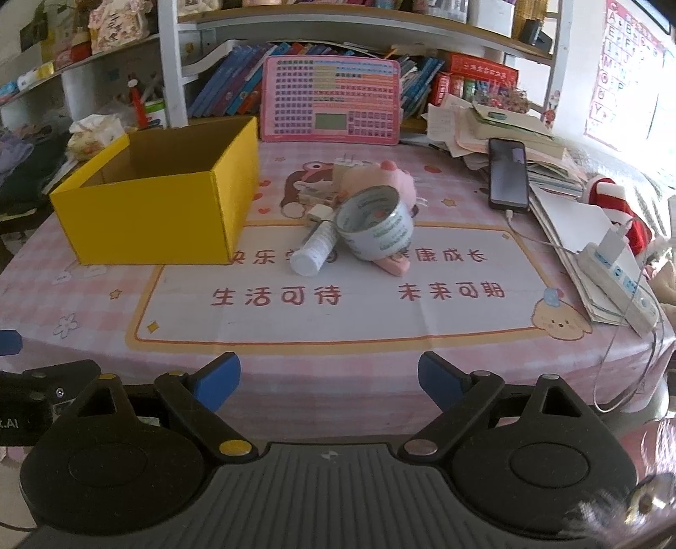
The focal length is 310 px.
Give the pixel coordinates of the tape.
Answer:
(375, 222)

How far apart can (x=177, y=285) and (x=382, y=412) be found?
25.6 cm

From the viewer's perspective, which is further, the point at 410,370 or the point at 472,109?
the point at 472,109

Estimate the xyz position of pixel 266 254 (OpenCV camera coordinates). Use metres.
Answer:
(-0.073, -0.031, 0.372)

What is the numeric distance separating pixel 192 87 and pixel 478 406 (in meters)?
0.895

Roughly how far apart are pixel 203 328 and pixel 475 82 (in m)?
0.897

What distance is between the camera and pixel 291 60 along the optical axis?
596 mm

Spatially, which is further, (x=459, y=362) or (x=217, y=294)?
(x=217, y=294)

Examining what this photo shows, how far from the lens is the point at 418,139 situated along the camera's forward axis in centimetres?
71.1

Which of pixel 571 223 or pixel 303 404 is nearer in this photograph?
pixel 303 404

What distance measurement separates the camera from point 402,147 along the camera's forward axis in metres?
0.678

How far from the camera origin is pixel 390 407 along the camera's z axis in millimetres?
262

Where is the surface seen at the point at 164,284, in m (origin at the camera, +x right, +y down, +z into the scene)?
(-0.188, 0.005, 0.329)

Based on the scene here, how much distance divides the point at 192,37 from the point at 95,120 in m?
0.376

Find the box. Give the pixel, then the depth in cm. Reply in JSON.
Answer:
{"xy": [156, 198], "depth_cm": 28.7}

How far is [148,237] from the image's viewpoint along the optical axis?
322 mm

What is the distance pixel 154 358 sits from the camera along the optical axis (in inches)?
10.23

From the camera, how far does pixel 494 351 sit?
0.918 feet

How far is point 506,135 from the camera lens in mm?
504
